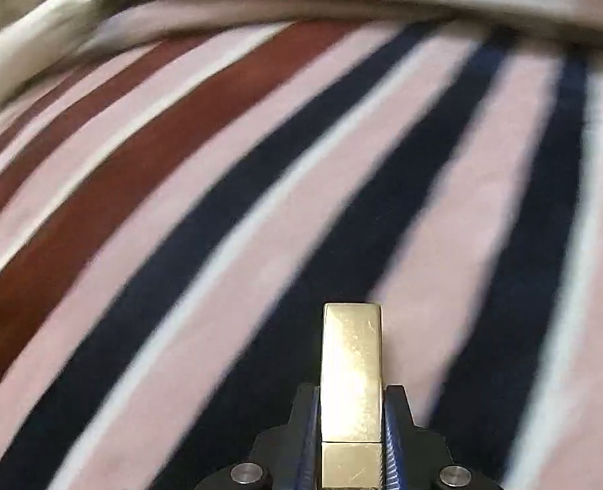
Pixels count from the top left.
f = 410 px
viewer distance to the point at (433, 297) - 0.142 m
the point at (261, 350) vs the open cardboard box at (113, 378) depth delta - no open cardboard box visible
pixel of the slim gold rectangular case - (351, 439)
